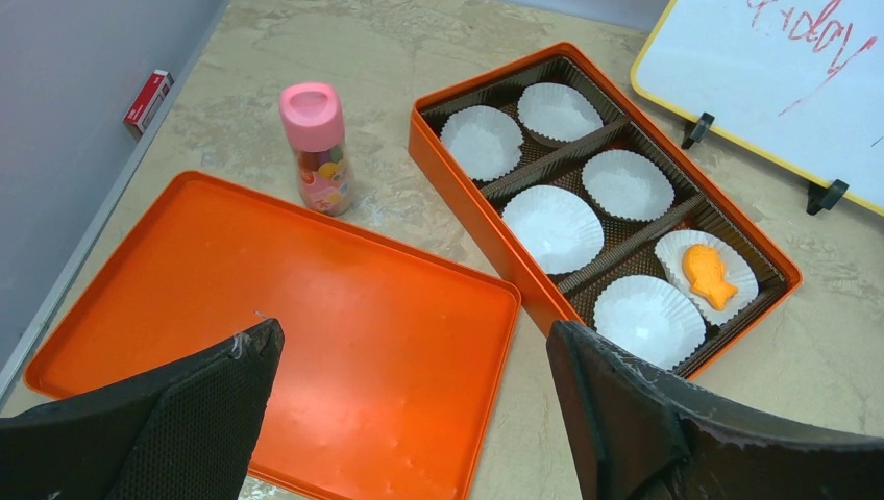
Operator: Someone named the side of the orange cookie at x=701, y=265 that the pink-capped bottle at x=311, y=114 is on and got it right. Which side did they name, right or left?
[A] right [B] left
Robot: [B] left
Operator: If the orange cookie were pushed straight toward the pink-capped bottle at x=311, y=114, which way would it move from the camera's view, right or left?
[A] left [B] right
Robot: [A] left
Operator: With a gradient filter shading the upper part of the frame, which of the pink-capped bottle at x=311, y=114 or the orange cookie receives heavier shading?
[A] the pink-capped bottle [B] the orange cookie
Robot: [A] the pink-capped bottle
